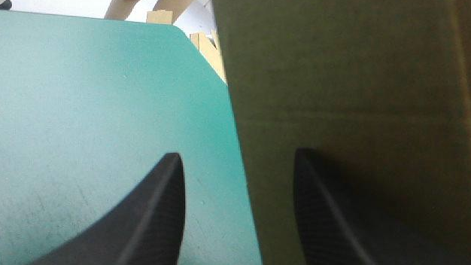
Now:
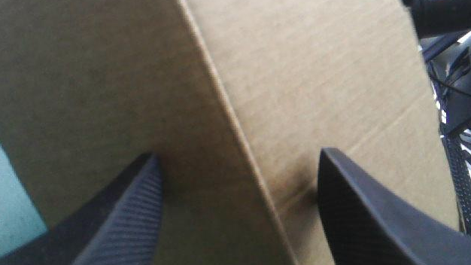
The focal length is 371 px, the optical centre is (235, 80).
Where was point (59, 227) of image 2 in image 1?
on the gripper
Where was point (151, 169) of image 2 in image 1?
on the gripper
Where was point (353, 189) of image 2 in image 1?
on the gripper
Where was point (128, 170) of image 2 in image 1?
on the gripper
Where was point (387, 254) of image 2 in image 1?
on the gripper
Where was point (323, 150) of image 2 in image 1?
on the gripper
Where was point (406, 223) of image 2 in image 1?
on the gripper
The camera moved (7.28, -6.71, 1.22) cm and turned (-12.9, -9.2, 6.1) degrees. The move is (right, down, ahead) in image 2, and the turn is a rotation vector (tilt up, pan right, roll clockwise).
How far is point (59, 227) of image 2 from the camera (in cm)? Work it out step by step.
Same point in image 1: it moves with the camera, so can't triangulate
Depth: about 7.8 cm
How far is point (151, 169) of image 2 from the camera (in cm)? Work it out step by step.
Same point in image 1: it moves with the camera, so can't triangulate
Depth: about 10.7 cm
